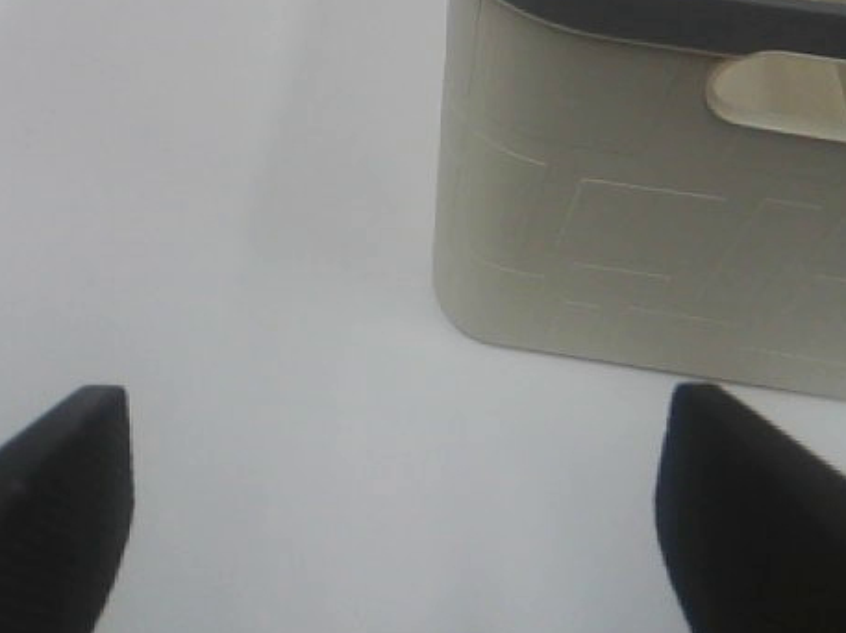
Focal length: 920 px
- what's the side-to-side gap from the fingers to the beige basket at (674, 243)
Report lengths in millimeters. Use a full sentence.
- To line the gripper up with the beige basket at (674, 243), it needs to move 101 millimeters right.
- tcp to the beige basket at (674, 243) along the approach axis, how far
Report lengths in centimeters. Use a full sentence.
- The axial distance from the jaws to the beige basket at (674, 243) is 19.5 centimeters.
